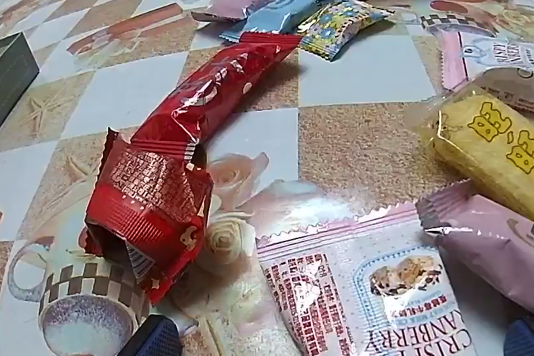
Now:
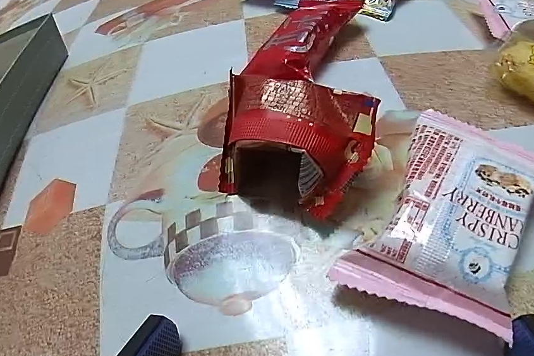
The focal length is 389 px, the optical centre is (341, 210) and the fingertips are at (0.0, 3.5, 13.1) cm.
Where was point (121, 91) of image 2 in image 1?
[60, 122]
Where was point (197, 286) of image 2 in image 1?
[56, 338]
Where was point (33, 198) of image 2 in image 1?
out of view
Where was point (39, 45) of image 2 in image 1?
[7, 63]
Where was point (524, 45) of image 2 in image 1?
[474, 102]
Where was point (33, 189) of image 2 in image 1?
out of view
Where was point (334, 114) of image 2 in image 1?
[179, 195]
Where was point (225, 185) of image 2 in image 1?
[91, 247]
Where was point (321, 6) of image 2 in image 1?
[256, 42]
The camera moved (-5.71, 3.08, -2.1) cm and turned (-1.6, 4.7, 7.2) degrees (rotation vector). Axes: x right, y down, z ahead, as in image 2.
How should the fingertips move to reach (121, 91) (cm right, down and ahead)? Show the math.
Match in image 1: (60, 122)
Lens distortion: too large to triangulate
Estimated depth: about 17.7 cm
Right of the camera: about -11.7 cm
Down from the camera: about -6.3 cm
From the fingertips = (right, down, depth) - fingertips = (-11.7, -6.3, 17.7) - (0.0, 3.5, 13.1) = (-11.7, -9.8, 4.6) cm
Is that point where the fingertips would close? no
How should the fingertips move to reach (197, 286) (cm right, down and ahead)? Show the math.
Match in image 1: (56, 338)
Lens distortion: too large to triangulate
Estimated depth: about 11.9 cm
Right of the camera: about -4.7 cm
Down from the camera: about 2.5 cm
From the fingertips = (right, down, depth) - fingertips = (-4.7, 2.5, 11.9) - (0.0, 3.5, 13.1) = (-4.7, -1.0, -1.2) cm
Is that point where the fingertips would close? maybe
